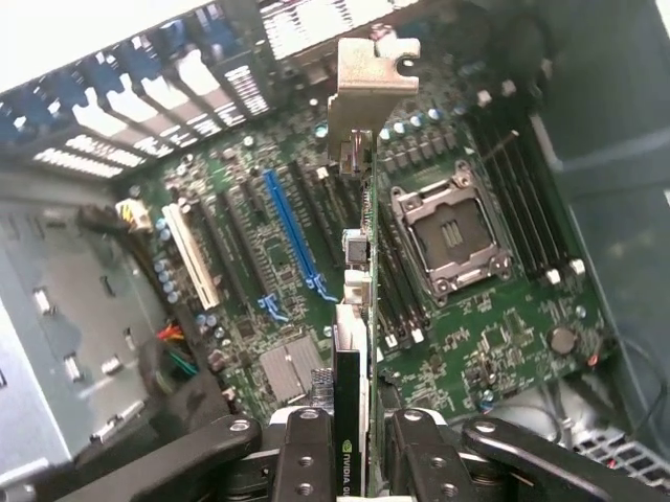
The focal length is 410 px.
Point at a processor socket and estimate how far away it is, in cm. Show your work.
Location: (447, 227)
Endpoints: (432, 185), (472, 283)
Size in the image = √((472 - 432)² + (283 - 185)²) = 106 px
True size ≈ 8.4 cm
Depth = focal length × true size / size in the image = 410 × 8.4 / 106 = 32.5 cm
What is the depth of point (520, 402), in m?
0.344
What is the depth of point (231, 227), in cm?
32.5
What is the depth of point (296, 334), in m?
0.330
